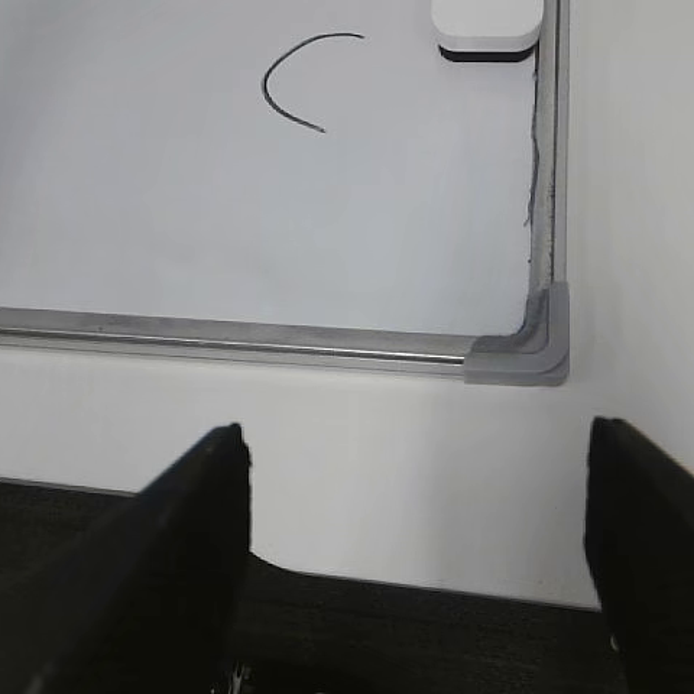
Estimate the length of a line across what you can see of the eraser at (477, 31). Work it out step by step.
Real size ≈ 5.3 cm
Opposite edges: (437, 31), (540, 31)
Apparent size = 540 − 437 = 103 px
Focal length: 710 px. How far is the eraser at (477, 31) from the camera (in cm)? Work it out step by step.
Distance = focal length × real size / apparent size = 710 × 5.3 / 103 = 36.5 cm
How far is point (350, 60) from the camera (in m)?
0.397
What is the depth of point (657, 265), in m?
0.329
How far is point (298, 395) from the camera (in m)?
0.312
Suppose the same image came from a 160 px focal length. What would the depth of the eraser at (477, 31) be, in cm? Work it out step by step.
Distance = focal length × real size / apparent size = 160 × 5.3 / 103 = 8.2 cm
